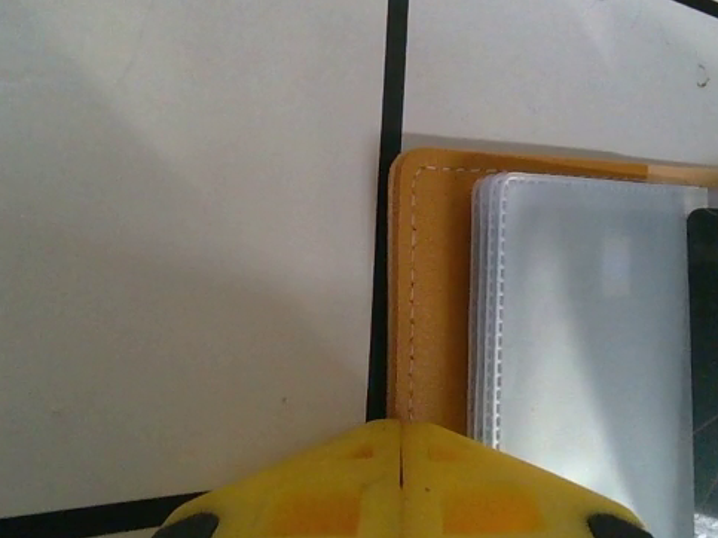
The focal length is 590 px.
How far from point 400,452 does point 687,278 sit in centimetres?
7.0

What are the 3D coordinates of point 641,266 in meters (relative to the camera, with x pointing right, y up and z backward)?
(0.052, 0.000, -0.106)

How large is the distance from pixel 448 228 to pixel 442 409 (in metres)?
0.03

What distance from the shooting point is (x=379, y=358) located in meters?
0.10

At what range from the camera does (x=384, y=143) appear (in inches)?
3.75

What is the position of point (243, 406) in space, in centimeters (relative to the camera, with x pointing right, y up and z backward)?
(-1.7, -2.0, -8.7)

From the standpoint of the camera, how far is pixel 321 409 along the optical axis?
0.303 ft

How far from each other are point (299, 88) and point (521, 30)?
0.05m

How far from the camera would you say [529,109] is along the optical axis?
0.11 m

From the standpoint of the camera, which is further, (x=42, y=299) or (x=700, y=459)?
(x=700, y=459)

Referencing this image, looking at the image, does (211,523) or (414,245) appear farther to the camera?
(414,245)

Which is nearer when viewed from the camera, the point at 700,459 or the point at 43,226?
the point at 43,226

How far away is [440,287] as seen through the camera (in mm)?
97

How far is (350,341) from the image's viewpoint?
0.09 meters

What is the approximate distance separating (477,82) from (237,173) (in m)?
0.05

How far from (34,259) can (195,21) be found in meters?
0.04

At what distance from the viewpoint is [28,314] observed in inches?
2.95

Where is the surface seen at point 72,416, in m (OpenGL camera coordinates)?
(-0.037, -0.019, -0.078)

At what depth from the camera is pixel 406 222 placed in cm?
9.6

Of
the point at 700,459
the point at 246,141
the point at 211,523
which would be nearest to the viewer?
the point at 211,523

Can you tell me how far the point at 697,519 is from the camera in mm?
115

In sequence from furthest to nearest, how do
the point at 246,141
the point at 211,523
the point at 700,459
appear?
the point at 700,459, the point at 246,141, the point at 211,523

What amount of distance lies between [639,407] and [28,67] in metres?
0.11
